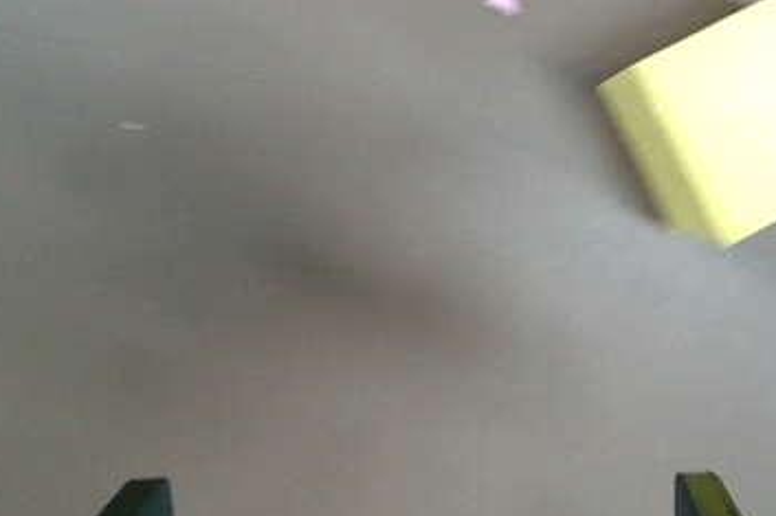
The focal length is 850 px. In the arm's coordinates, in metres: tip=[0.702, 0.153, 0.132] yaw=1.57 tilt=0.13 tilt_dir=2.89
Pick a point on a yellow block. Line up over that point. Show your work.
Yellow block: at (763, 104)
Going straight down, the gripper lands at: (435, 350)
Offset right in the picture ≈ 0.098 m
Offset up in the picture ≈ 0.081 m
Picture right, in the arm's axes = (cos(yaw), sin(yaw)) = (cos(1.57), sin(1.57)) = (0.001, 1.000)
Picture up, in the arm's axes = (-sin(yaw), cos(yaw)) = (-1.000, 0.001)
Move = offset right · picture right + offset up · picture up = 0.098 · (0.001, 1.000) + 0.081 · (-1.000, 0.001) = (-0.081, 0.098) m
Goal = tip + move = (0.702, 0.153) + (-0.081, 0.098) = (0.621, 0.251) m
Distance to move = √((-0.081)² + 0.098²) = 0.127 m
Lined up already (within 0.02 m)? 0.127 ≥ 0.02, so no
